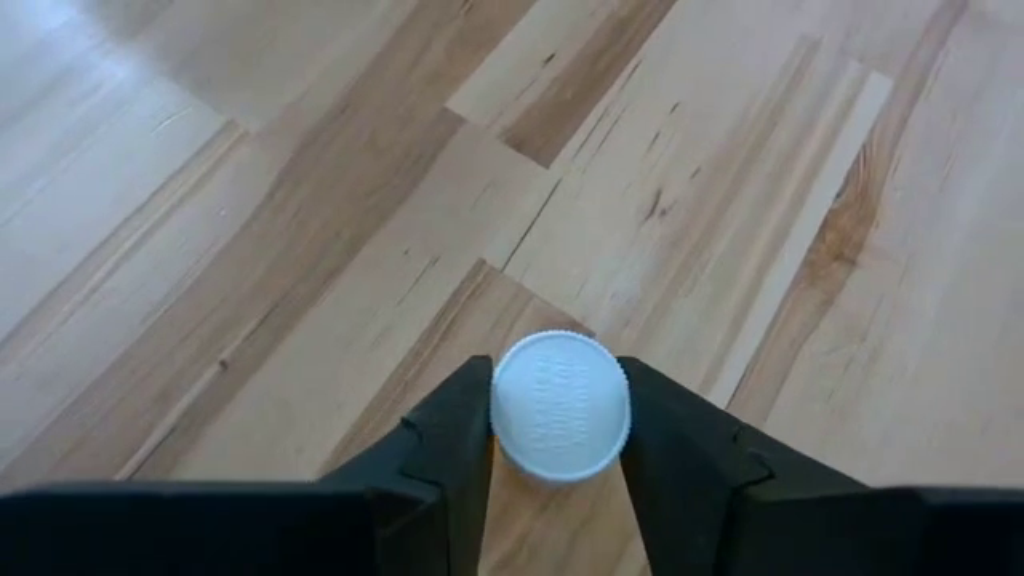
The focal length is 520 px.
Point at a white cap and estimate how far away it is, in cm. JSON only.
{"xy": [560, 392], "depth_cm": 9.4}
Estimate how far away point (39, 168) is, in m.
0.168
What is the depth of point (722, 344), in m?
0.166
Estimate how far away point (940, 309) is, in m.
0.175
